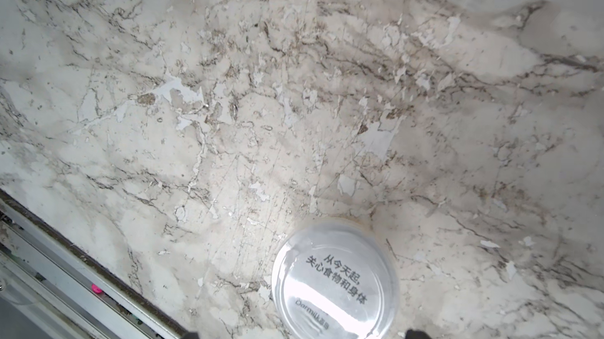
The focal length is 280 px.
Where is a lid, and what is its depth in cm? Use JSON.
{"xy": [335, 279], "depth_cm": 15.6}
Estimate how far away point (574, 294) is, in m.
0.18
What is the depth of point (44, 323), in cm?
28.0
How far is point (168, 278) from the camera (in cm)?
25.1
